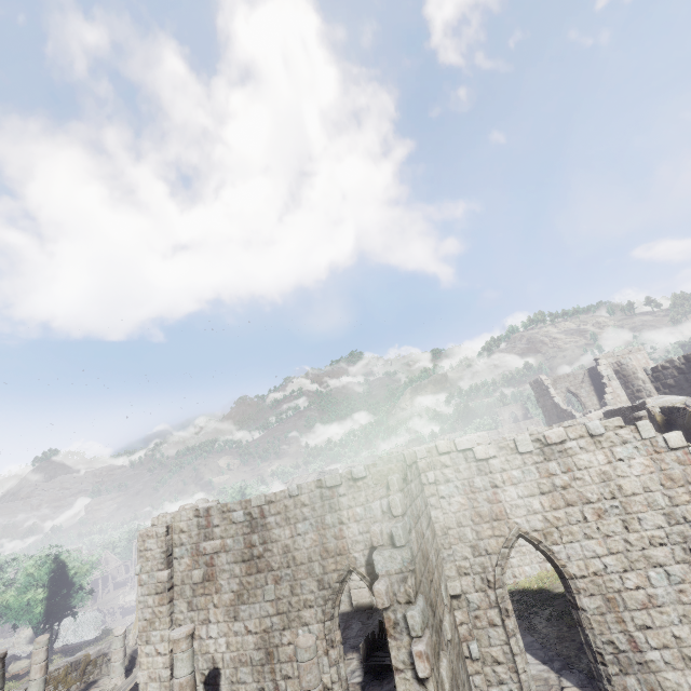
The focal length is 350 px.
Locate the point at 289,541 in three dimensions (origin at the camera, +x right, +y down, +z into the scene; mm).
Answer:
(-1897, 6687, 11789)

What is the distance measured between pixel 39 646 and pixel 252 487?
61.3 m

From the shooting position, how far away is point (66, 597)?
95.7 feet

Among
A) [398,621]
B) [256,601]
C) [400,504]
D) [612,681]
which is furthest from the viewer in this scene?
[256,601]

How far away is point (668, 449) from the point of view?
9.38 meters

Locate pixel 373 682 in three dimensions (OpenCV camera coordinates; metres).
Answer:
(0.96, 11.71, 11.99)

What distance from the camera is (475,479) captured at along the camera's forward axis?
1055 centimetres

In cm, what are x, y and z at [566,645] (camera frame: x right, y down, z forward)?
(730, 990, 1142)

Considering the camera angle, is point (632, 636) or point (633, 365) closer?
point (632, 636)

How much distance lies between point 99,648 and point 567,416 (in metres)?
33.7

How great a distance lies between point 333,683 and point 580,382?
30.8 m

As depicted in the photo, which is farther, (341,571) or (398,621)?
(341,571)

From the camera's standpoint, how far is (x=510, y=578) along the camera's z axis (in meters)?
17.4

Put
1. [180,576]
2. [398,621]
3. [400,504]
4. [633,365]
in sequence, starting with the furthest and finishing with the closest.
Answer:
[633,365] > [180,576] > [400,504] > [398,621]

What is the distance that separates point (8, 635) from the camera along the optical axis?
66.9 meters

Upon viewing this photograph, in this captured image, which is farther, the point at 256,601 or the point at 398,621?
the point at 256,601

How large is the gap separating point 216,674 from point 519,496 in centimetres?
1128

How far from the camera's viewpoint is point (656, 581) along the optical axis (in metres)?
8.73

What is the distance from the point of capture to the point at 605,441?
988cm

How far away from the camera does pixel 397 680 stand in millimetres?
5609

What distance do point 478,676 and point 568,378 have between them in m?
28.4

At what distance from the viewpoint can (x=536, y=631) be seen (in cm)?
1270

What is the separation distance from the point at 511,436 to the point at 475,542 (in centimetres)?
1050
